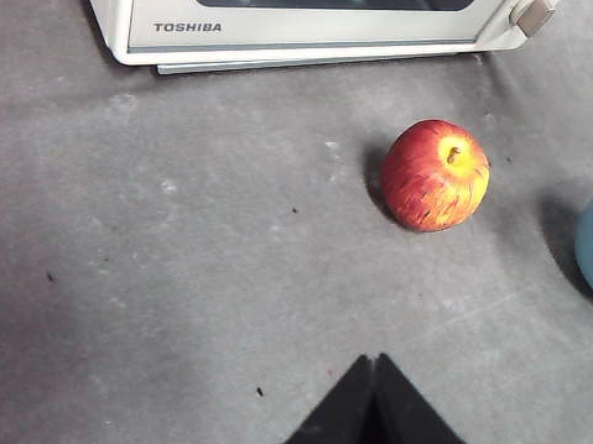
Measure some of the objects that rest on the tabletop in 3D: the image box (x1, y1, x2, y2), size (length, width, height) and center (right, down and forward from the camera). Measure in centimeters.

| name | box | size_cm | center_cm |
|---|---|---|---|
| red apple | [380, 120, 489, 231] | [6.6, 5.7, 6.6] | [9.1, -2.5, 38.9] |

